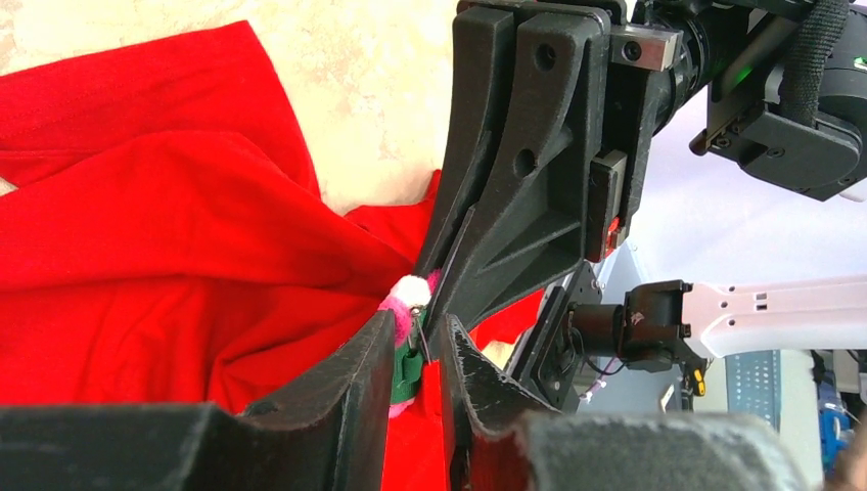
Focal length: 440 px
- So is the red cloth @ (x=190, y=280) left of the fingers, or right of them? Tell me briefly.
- It's left for the red cloth @ (x=190, y=280).
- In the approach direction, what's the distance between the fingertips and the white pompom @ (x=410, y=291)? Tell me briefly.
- 1.6 centimeters more.
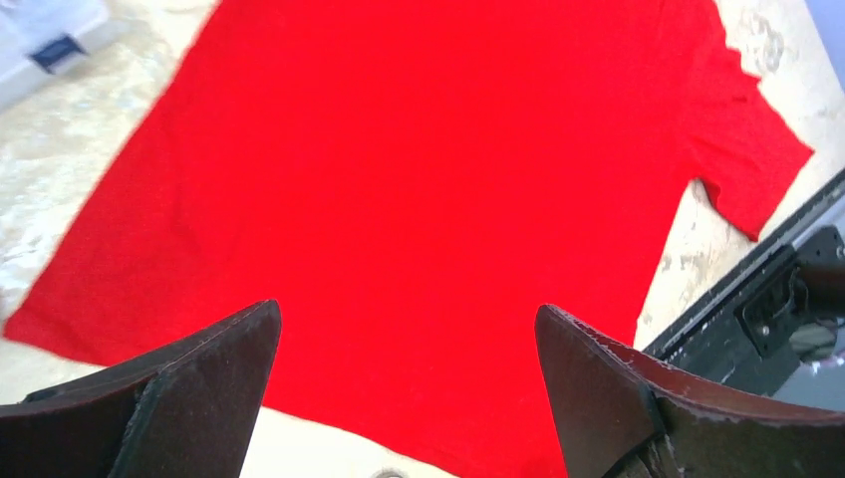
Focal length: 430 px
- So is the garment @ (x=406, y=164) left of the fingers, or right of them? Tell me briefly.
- It's left for the garment @ (x=406, y=164).
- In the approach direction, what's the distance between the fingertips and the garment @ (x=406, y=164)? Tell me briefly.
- 21.5 centimeters more.
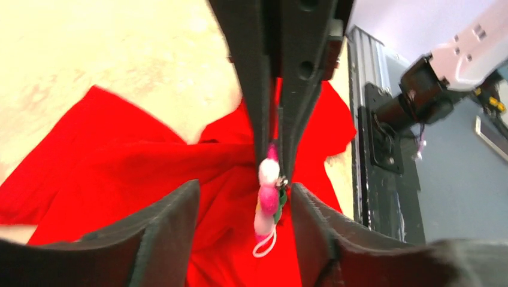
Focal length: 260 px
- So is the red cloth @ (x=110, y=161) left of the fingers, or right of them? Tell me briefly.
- It's left for the red cloth @ (x=110, y=161).
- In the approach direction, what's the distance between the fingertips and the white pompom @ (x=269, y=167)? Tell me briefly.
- 1.0 centimeters more.
